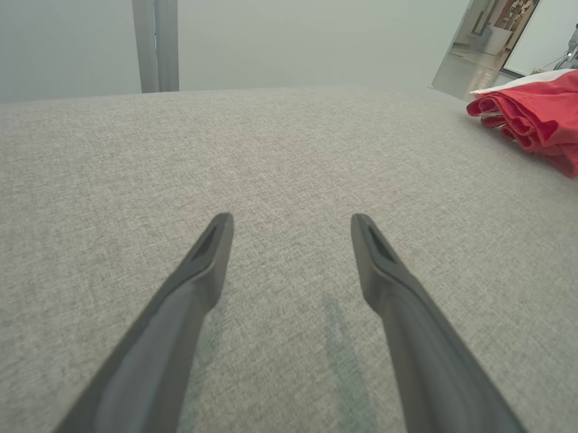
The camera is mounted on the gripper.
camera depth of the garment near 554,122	30 centimeters
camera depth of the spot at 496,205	24 centimeters
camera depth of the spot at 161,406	6 centimeters
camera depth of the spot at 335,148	24 centimeters
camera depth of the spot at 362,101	37 centimeters
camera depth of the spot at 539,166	33 centimeters
